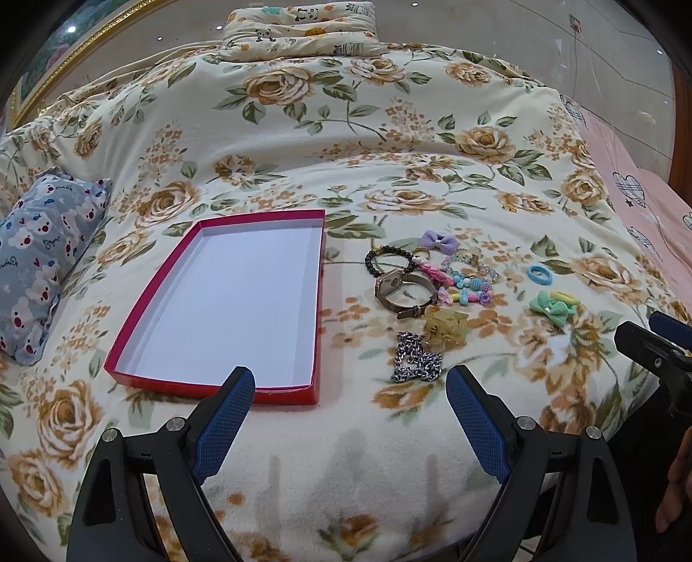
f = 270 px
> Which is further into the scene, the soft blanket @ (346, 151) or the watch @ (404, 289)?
The soft blanket
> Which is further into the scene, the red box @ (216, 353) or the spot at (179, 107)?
The spot at (179, 107)
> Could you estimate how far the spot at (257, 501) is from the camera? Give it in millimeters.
About 120 millimeters
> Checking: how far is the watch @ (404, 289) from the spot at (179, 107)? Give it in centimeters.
About 67.9 centimeters
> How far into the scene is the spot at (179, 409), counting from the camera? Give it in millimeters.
About 168 millimeters
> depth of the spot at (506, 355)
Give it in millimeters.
About 189 millimeters
